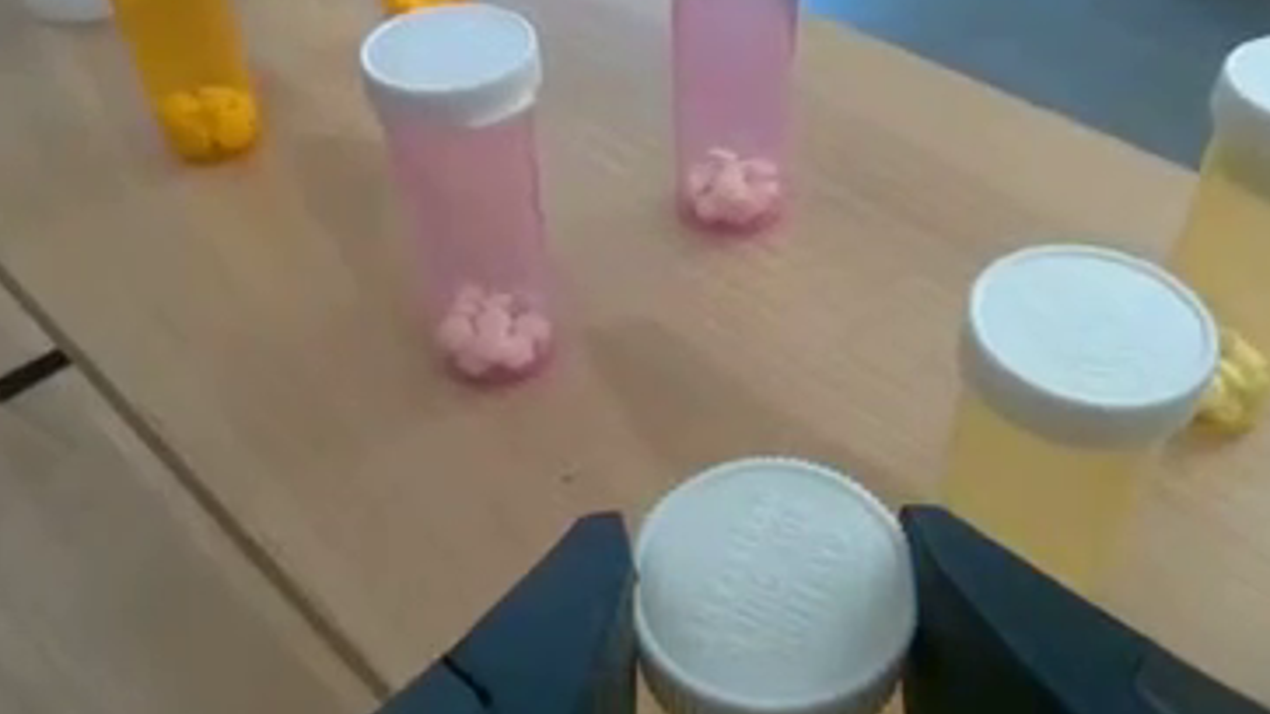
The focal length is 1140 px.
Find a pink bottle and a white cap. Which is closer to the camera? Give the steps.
Pink bottle: pixel (449, 61), depth ≈ 16.6 cm
White cap: pixel (774, 610), depth ≈ 9.2 cm
Compare the depths: 9.2 < 16.6
Answer: white cap
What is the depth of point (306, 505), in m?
0.184
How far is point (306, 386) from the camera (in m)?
0.204
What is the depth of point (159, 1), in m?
0.234
